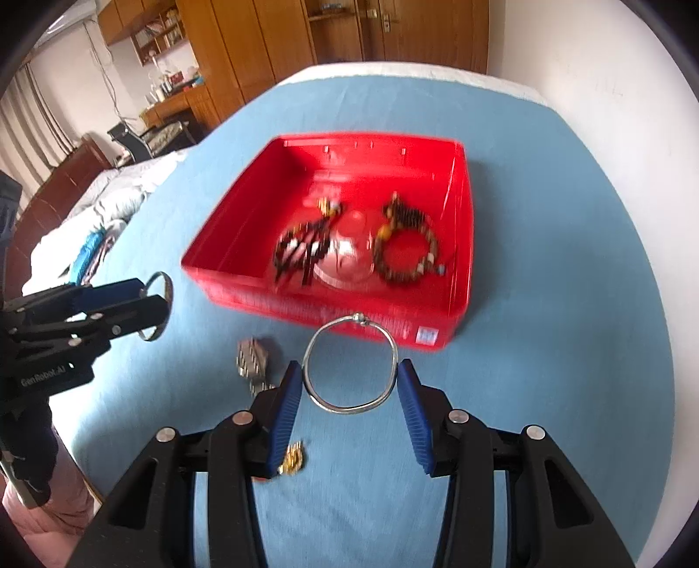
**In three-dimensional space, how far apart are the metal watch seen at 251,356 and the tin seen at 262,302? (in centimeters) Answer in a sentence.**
Taking depth into account, the metal watch seen at 251,356 and the tin seen at 262,302 are 5 centimeters apart.

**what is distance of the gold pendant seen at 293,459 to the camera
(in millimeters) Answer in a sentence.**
The estimated depth of the gold pendant seen at 293,459 from the camera is 180 millimeters.

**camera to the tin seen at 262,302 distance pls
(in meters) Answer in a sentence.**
The distance between the lens and the tin seen at 262,302 is 0.22 meters.

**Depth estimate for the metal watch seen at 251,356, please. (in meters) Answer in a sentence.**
The camera sees the metal watch seen at 251,356 at a depth of 0.22 meters.

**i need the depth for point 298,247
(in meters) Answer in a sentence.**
Point 298,247 is at a depth of 0.28 meters.

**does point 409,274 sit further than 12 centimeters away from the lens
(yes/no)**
yes

